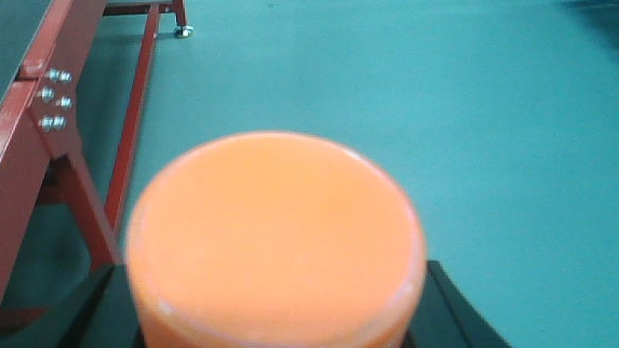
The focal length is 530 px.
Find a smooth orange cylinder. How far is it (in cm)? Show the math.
Pixel: (276, 235)
Endpoints: (129, 279), (425, 279)
Apparent size = 425 − 129 = 296 px
True size ≈ 4.6 cm
Depth = focal length × true size ÷ apparent size = 530 × 4.6 ÷ 296 = 8.2 cm
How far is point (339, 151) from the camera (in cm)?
10.0
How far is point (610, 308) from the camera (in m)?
1.242
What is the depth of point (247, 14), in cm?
223.2
